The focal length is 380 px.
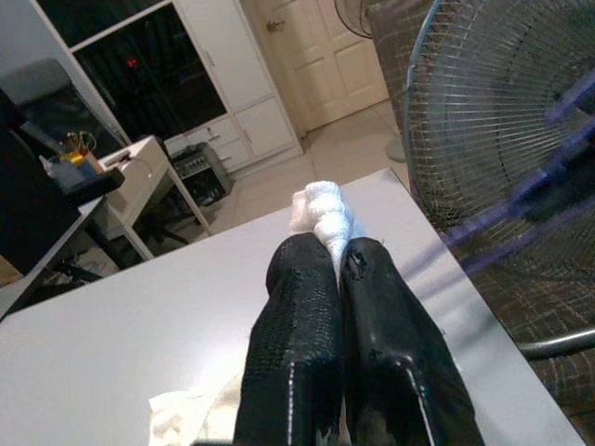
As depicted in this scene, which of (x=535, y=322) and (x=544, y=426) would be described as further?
(x=535, y=322)

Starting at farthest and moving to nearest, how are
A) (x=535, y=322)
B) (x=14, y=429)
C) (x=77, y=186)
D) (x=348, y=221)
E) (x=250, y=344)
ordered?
1. (x=77, y=186)
2. (x=535, y=322)
3. (x=14, y=429)
4. (x=348, y=221)
5. (x=250, y=344)

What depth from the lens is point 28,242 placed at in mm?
855

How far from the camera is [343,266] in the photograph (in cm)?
8.1

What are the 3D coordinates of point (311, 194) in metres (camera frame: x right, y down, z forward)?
(0.004, -0.008, 0.097)

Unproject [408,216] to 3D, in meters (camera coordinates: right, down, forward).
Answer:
(0.136, -0.012, 0.459)

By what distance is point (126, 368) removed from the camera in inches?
17.07

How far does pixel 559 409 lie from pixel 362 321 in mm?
253

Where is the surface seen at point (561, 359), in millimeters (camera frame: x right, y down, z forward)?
(400, 201, 565)

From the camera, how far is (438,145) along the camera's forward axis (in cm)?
47.2

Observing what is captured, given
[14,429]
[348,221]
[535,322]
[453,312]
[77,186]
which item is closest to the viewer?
[348,221]

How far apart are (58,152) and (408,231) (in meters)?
1.12

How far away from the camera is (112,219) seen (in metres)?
1.13

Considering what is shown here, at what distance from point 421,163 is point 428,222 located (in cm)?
9.7

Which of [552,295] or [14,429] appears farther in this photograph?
[552,295]

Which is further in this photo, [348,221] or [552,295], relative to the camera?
[552,295]

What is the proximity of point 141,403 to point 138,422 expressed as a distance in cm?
2.0

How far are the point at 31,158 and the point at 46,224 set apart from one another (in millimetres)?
172

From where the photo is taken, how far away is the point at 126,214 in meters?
1.18

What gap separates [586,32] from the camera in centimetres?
39.2

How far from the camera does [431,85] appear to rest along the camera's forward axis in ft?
1.50

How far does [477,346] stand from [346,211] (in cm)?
25.4

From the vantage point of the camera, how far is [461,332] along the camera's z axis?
306mm
